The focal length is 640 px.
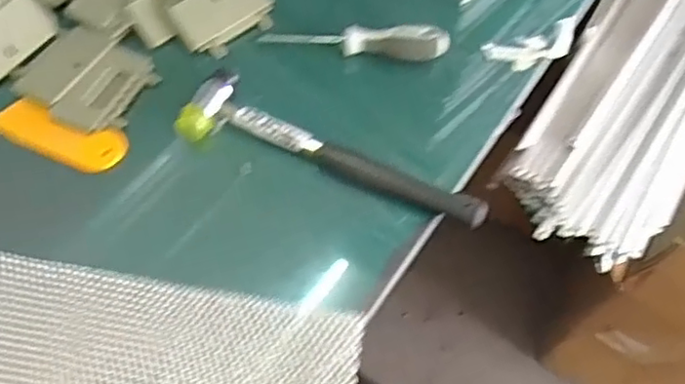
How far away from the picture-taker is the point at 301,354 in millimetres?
423

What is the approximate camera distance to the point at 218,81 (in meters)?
0.509

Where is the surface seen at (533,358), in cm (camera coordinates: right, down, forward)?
(34.6, 30.2, 116.1)

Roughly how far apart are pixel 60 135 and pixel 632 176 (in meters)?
0.585

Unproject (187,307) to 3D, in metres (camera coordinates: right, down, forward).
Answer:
(-0.107, 0.080, 0.441)

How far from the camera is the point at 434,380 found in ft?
3.654

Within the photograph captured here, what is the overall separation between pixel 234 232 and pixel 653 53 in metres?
0.736

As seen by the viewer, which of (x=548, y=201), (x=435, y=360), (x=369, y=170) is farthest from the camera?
(x=435, y=360)

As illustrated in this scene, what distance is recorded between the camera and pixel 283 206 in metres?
1.147

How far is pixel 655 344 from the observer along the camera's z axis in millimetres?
901

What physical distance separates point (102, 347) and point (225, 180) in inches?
28.96

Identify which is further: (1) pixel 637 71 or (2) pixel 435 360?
(2) pixel 435 360

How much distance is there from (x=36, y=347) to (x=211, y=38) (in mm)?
279

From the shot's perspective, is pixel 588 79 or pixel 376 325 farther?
pixel 376 325

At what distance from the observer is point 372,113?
77.0 cm

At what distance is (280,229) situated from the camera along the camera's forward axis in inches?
45.61

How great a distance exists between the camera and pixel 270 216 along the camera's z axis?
115.5 centimetres

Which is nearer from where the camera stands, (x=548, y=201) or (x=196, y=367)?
(x=196, y=367)

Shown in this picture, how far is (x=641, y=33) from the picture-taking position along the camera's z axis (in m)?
0.786

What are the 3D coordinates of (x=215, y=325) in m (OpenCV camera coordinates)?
(-0.087, 0.091, 0.436)

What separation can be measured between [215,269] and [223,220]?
0.316 feet

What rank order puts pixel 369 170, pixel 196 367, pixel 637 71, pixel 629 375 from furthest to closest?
pixel 629 375 → pixel 637 71 → pixel 369 170 → pixel 196 367

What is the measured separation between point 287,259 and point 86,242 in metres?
0.347
